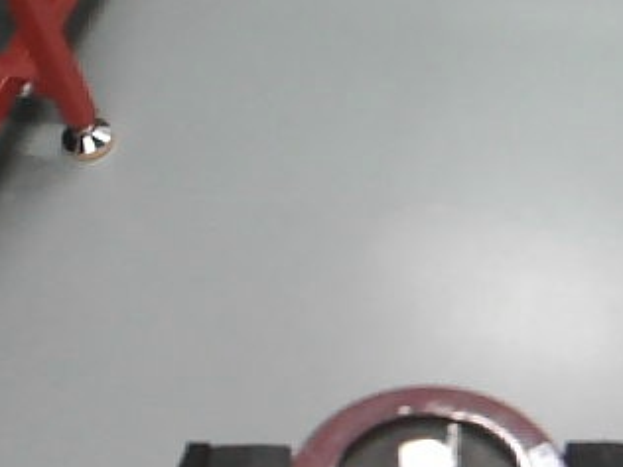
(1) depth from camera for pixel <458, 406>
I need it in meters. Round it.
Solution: 0.13m
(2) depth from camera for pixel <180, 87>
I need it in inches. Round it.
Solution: 66in
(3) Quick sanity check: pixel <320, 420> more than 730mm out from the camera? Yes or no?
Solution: yes
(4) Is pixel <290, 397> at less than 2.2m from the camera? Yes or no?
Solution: yes
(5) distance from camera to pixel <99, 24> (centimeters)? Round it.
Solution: 178cm
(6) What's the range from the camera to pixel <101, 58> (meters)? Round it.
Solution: 1.73m
